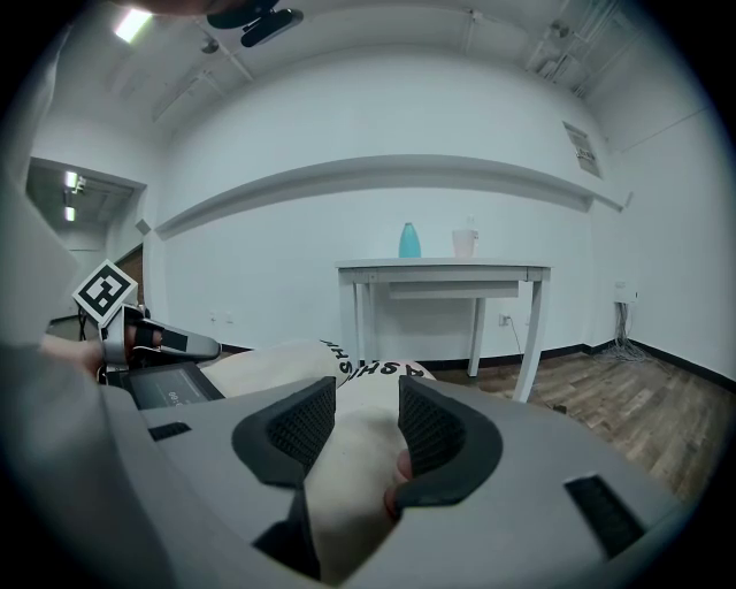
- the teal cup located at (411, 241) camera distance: 58.8 centimetres.
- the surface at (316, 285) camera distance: 123.9 centimetres.
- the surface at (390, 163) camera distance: 100.9 centimetres.
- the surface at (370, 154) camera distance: 93.8 centimetres.
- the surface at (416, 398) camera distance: 8.3 centimetres.
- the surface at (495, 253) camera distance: 102.7 centimetres.
